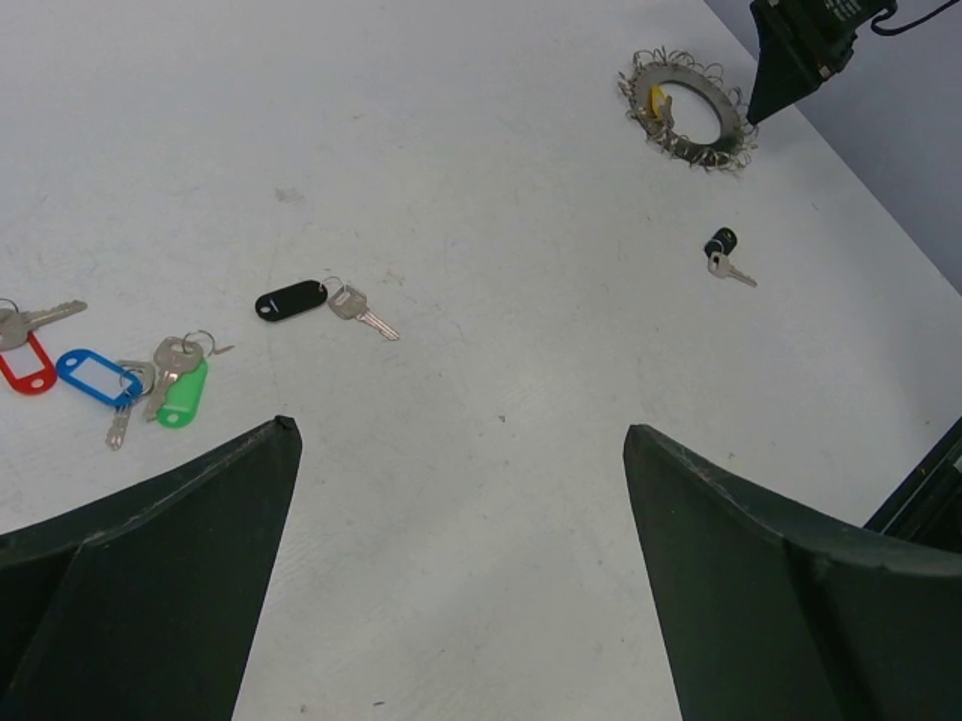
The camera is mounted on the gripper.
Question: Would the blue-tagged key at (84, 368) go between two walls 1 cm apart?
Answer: No

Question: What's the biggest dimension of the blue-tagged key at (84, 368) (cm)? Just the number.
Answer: 4.9

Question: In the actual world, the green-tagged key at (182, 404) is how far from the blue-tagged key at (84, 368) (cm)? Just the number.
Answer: 5.6

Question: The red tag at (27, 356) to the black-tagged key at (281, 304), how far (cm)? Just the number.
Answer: 14.1

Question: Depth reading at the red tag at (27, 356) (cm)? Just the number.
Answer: 32.7

